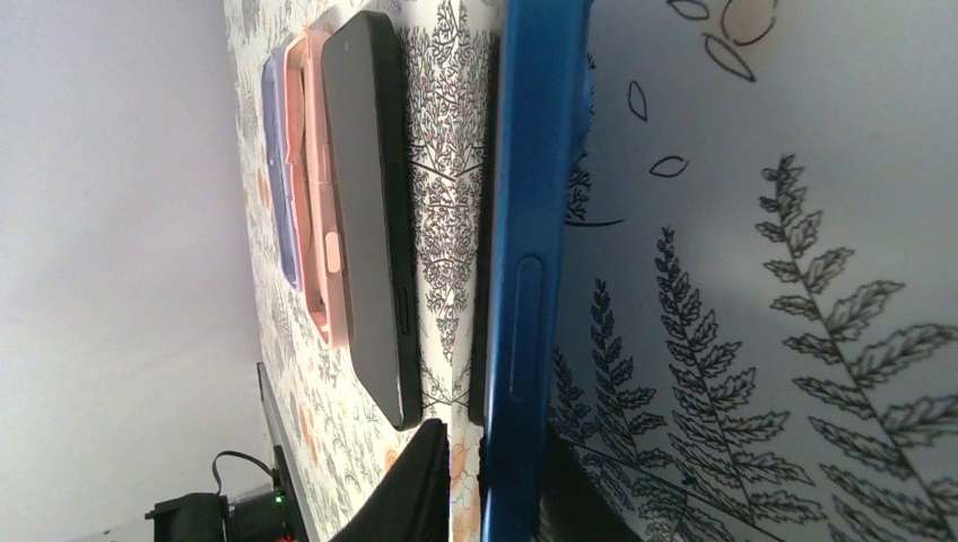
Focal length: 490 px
Which direction along the image's vertical axis must the gripper shift to point at the blue phone at <543, 101>?
up
Need the left-right offset of the blue phone at <543, 101> wrt the fingertips. (Unit: millimeters) Leave out the unit. Count right as positive.
+7
